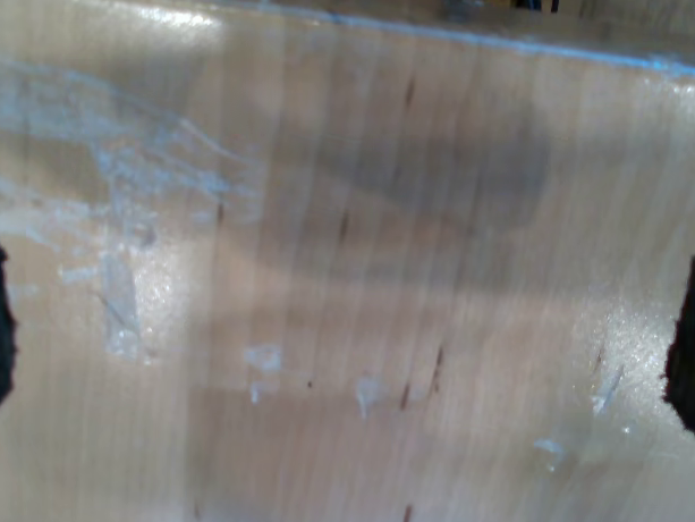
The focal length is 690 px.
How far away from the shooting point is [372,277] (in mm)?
119

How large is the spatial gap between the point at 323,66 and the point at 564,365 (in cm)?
6.8

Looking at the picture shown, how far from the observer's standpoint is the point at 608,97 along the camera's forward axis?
0.106 meters

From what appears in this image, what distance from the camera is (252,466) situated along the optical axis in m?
0.137

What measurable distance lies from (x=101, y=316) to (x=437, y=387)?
62mm

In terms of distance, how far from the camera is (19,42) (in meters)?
0.104

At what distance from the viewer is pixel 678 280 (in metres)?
0.118

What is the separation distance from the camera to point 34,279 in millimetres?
121

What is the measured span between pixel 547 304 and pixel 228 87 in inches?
2.55

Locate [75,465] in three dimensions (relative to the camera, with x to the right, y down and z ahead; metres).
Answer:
(-0.053, 0.040, 0.138)

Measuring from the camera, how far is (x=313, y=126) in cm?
10.9

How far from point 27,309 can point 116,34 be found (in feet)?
0.169

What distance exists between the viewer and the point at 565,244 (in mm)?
116

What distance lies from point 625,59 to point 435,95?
29mm

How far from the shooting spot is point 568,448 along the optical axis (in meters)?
0.133

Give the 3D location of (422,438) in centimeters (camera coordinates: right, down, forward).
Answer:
(1.4, 3.4, 13.3)

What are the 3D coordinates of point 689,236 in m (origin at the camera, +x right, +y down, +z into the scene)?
(0.057, -0.004, 0.115)

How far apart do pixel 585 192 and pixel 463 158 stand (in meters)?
0.021
